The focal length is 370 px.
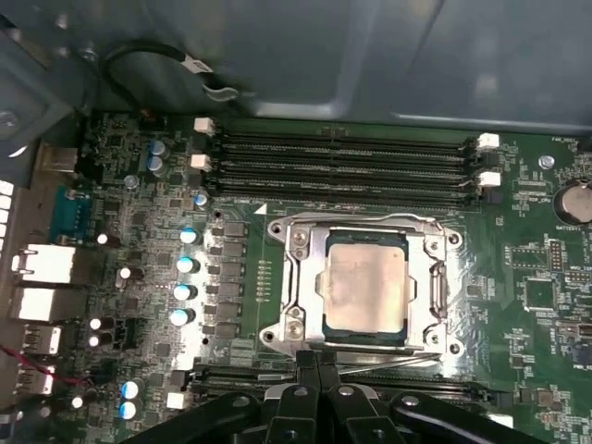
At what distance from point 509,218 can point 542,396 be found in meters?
0.090

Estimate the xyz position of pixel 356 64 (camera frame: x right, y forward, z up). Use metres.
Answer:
(0.027, 0.159, 0.070)

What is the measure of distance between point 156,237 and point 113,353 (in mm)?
63

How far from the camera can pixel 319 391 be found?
0.399 feet

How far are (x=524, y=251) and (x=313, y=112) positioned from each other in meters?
0.136

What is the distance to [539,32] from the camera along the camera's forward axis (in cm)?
13.2

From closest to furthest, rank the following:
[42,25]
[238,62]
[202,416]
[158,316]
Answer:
[202,416]
[42,25]
[238,62]
[158,316]

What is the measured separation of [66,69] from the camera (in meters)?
0.150

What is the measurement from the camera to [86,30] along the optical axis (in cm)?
14.4

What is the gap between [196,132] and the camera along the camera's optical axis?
0.629 ft

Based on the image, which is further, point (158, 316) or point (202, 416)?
point (158, 316)

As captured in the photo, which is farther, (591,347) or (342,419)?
(591,347)

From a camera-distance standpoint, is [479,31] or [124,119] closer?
[479,31]

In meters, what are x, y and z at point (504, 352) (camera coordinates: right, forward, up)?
(0.107, 0.184, -0.064)

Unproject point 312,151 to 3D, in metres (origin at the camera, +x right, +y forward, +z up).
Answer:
(0.010, 0.202, 0.041)

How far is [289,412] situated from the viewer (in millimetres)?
97

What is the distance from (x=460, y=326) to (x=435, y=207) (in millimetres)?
62

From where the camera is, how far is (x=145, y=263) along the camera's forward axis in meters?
0.193

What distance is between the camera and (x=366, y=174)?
199 millimetres

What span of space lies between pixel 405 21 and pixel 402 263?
0.108m

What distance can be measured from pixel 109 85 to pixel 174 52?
37mm

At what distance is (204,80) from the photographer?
0.179 meters

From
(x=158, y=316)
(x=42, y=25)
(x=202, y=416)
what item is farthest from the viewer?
(x=158, y=316)
